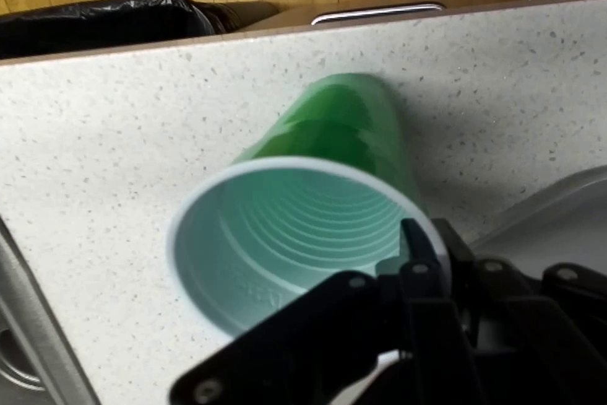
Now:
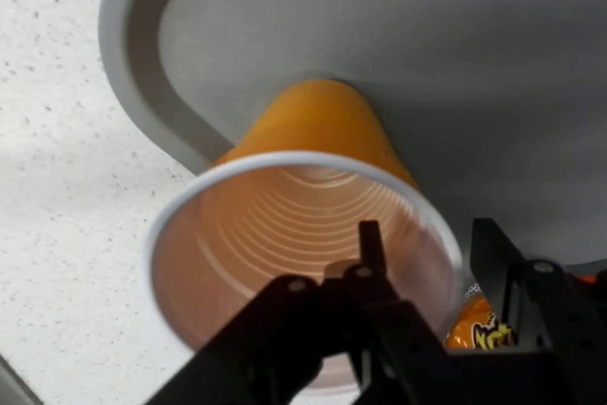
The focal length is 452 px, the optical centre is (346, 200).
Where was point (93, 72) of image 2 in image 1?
hidden
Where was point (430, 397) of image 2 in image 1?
on the gripper
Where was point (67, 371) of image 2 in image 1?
out of view
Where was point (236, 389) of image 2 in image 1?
on the gripper
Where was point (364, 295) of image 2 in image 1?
on the gripper
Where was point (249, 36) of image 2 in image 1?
hidden
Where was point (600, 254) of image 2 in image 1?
out of view
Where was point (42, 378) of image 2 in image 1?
out of view
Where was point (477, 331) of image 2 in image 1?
out of view
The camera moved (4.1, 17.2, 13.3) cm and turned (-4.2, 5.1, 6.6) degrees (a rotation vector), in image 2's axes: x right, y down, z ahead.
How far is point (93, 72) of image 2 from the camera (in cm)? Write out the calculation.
In image 1: hidden, so can't triangulate
Depth: about 21.6 cm
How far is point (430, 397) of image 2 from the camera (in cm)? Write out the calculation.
In image 1: it moves with the camera, so can't triangulate
Depth: about 7.4 cm
